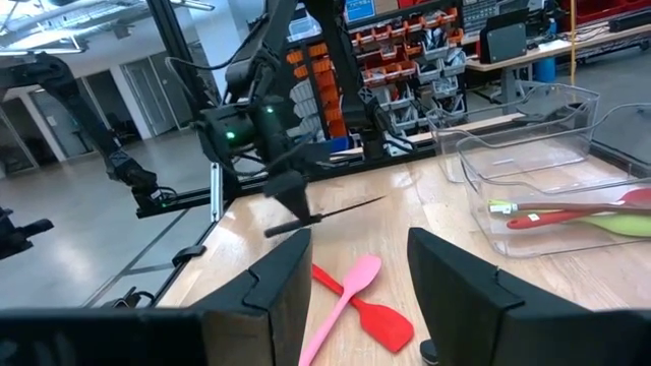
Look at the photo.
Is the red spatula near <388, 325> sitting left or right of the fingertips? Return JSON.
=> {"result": "right"}
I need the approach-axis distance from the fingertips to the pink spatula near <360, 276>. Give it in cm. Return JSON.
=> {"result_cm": 25.2}
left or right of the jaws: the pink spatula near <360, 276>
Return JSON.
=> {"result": "right"}
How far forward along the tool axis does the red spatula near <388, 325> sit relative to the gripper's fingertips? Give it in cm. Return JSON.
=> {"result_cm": 17.4}
